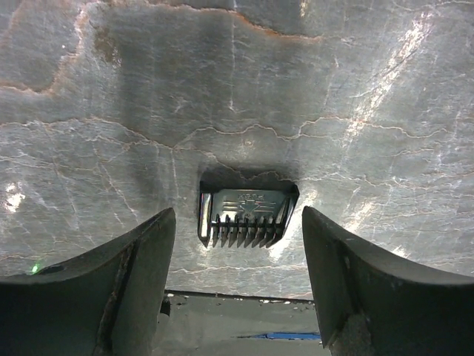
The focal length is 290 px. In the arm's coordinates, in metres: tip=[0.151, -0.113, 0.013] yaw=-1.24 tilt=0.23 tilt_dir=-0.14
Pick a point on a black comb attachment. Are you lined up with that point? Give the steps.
Black comb attachment: at (246, 216)
Going straight down, the gripper lands at: (238, 215)
Offset right in the image: about 0.004 m
Offset up in the image: about -0.001 m
Image right, in the arm's axes = (cos(yaw), sin(yaw)) = (cos(-1.24), sin(-1.24)) = (0.325, -0.946)
Image up, in the arm's axes = (-sin(yaw), cos(yaw)) = (0.946, 0.325)
Move = offset right * image right + offset up * image up = 0.004 * (0.325, -0.946) + (-0.001) * (0.946, 0.325) = (0.000, -0.004) m
Target = tip + move = (0.151, -0.113) + (0.000, -0.004) = (0.151, -0.117) m
Distance to move = sqrt(0.000^2 + (-0.004)^2) = 0.004 m
Lined up (within 0.02 m)? 0.004 < 0.02, so yes
